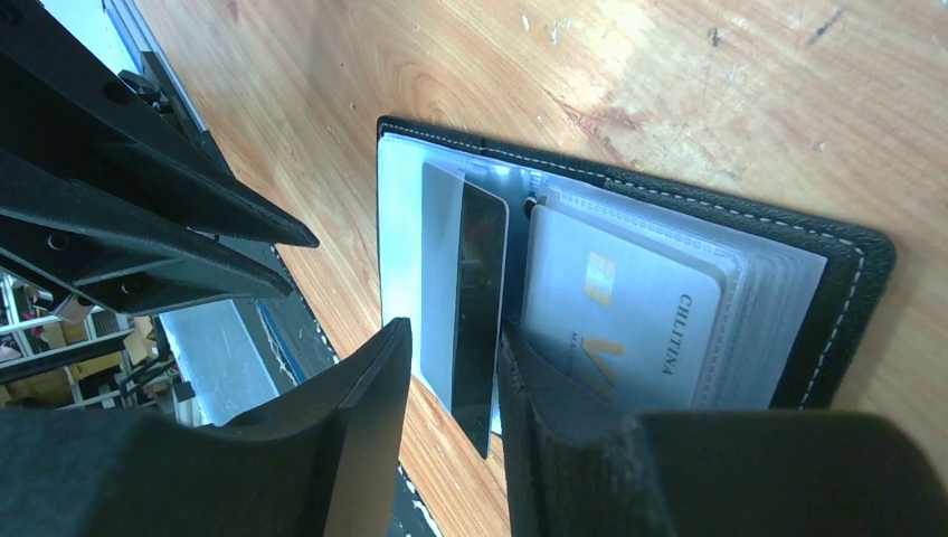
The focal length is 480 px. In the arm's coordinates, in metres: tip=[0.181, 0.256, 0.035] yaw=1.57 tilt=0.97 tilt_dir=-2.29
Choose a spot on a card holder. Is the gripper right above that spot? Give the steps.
Card holder: pixel (858, 251)
Where the gripper would land: (472, 321)
Offset right in the picture ≈ 0.091 m
Offset up in the picture ≈ 0.040 m
Picture right, in the arm's axes = (cos(yaw), sin(yaw)) = (cos(1.57), sin(1.57)) = (0.001, 1.000)
Picture up, in the arm's axes = (-sin(yaw), cos(yaw)) = (-1.000, 0.001)
Move = offset right × picture right + offset up × picture up = 0.091 × (0.001, 1.000) + 0.040 × (-1.000, 0.001) = (-0.040, 0.091) m
Target = tip + move = (0.181, 0.256) + (-0.040, 0.091) = (0.141, 0.347) m
Length of the move = √((-0.040)² + 0.091²) = 0.099 m
Lined up (within 0.02 m)? 0.099 ≥ 0.02, so no
